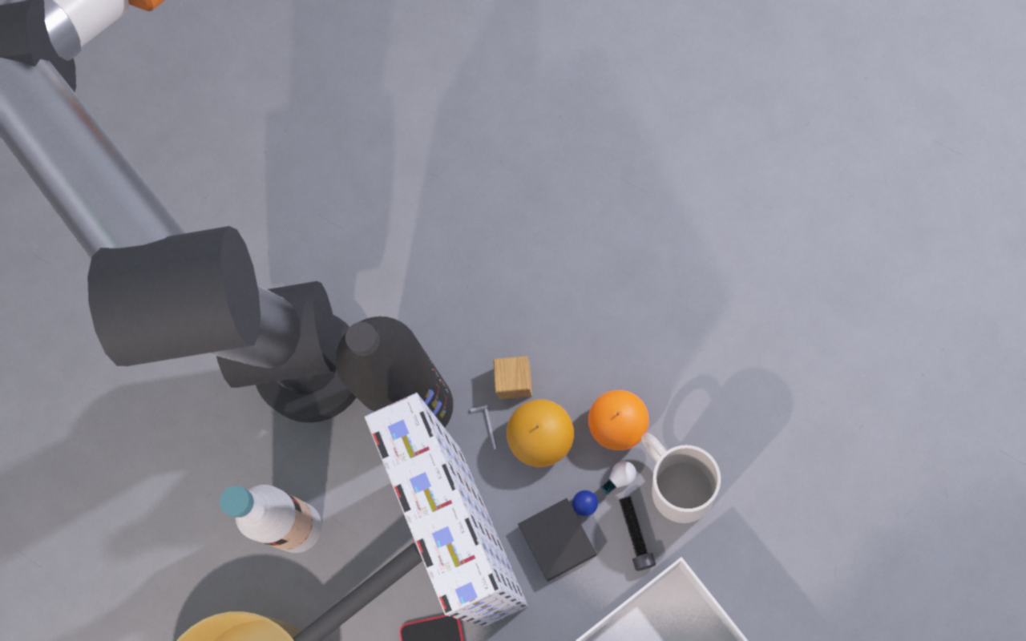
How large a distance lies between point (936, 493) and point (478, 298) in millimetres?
581

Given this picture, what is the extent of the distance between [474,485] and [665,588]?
24.6 cm

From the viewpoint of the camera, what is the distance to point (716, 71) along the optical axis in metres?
1.52

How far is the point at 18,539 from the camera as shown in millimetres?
1434

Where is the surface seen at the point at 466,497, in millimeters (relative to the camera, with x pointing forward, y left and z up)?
(1158, 46, -173)

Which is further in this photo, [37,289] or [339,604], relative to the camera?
[37,289]

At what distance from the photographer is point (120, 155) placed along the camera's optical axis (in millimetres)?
1058

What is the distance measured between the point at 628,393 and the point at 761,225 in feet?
0.92

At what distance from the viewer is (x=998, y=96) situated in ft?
4.83

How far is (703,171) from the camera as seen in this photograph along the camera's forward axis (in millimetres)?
1482

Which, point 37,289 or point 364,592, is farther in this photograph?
point 37,289

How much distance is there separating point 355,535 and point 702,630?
16.31 inches

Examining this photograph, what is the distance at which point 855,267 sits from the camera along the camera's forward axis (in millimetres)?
1428

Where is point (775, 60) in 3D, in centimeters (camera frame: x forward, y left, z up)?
(151.5, -33.6, 33.3)

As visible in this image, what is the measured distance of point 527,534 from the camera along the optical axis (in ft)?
4.44

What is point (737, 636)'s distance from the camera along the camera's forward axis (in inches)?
50.43
